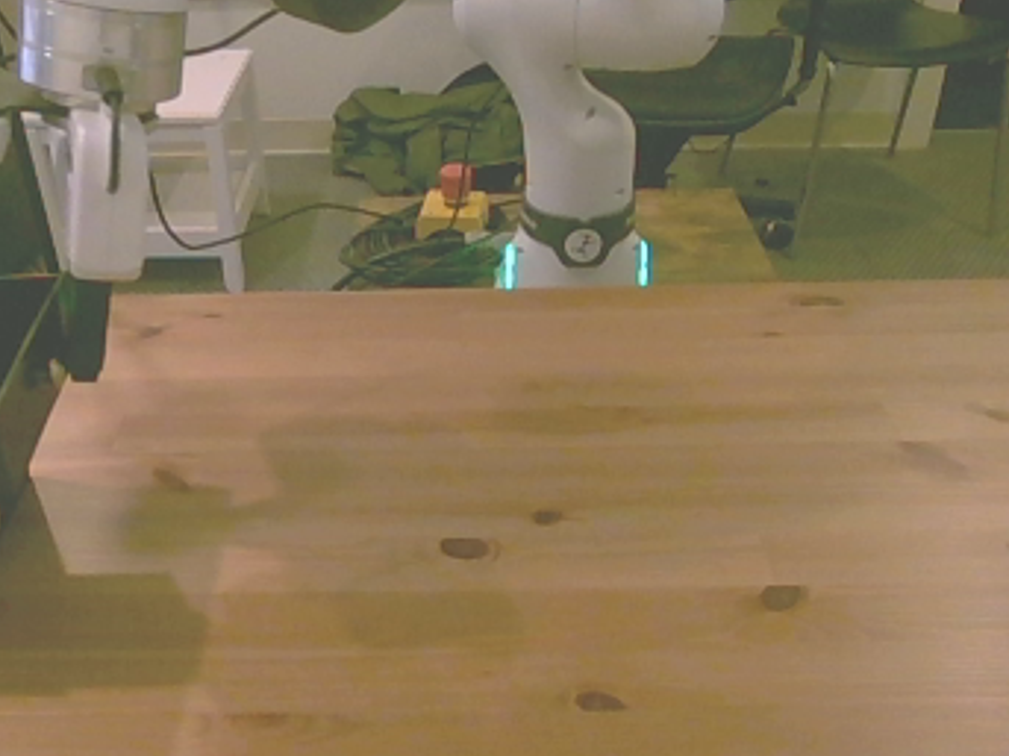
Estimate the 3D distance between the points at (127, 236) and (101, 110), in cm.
6.9
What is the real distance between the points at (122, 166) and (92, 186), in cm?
1.9
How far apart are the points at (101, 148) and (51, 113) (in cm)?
7.7
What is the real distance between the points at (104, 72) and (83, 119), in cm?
3.8
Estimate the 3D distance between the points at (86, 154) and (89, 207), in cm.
2.5
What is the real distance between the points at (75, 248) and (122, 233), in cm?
2.4
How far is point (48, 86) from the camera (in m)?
0.58
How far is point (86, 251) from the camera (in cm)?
55.8
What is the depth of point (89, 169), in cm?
54.7
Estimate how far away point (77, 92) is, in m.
0.58
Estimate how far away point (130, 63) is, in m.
0.58
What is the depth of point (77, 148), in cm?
54.7
